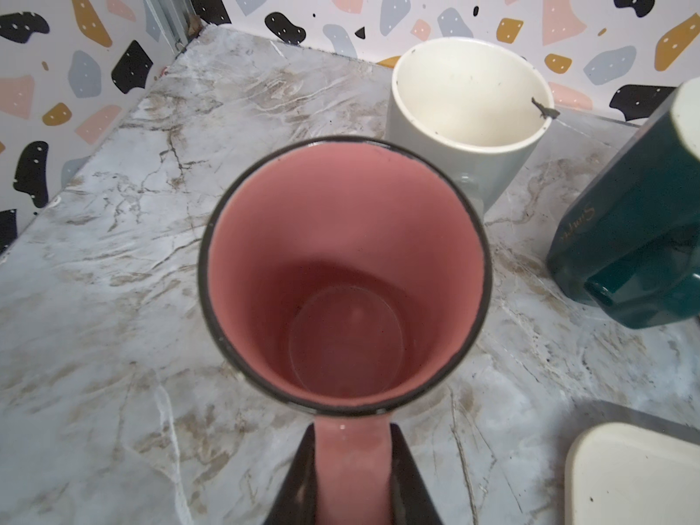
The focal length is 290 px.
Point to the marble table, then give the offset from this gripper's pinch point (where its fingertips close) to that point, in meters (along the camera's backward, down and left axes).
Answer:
[79,318], offset (-0.108, -0.020, 0.182)

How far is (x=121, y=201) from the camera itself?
0.24 meters

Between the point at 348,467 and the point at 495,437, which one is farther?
the point at 495,437

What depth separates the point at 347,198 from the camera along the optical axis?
0.399 feet

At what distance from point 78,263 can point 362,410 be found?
9.87 inches

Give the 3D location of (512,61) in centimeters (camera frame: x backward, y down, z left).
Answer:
(-16.0, -10.0, -8.8)

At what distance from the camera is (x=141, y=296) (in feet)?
0.68

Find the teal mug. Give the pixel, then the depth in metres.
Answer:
(648, 218), 0.136 metres

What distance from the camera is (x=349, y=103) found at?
30.1 cm

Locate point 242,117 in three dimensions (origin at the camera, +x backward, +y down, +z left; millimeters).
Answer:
(-289, -128, 102)

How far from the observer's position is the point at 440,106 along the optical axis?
18.0 centimetres

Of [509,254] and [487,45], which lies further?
[509,254]

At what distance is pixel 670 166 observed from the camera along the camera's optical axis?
0.407 ft

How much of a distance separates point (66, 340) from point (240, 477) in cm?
14.2

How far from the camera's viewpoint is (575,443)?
0.16 m

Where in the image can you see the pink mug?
(348, 272)

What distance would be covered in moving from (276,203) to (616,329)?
240 mm

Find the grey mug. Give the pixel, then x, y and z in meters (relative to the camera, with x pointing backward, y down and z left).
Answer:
(466, 91), at (-0.173, -0.092, -0.068)

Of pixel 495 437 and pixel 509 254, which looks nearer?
pixel 495 437

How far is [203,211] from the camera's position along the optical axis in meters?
0.24

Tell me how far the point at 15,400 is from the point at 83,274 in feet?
0.26
